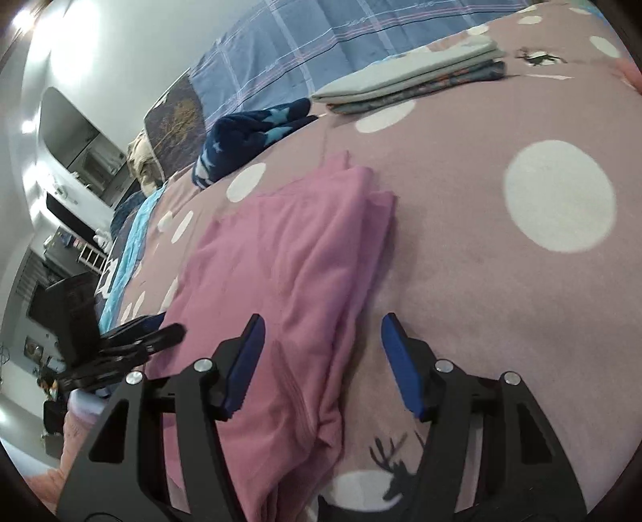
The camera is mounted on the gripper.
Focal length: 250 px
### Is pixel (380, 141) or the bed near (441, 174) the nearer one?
The bed near (441, 174)

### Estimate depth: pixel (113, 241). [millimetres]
Approx. 1022 mm

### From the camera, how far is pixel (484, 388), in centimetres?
Approx. 6.2 cm

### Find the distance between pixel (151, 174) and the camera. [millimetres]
Approx. 1171 mm

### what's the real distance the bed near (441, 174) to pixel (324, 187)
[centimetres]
Approx. 8.2 cm

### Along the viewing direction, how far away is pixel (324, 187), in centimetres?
Approx. 17.3 cm

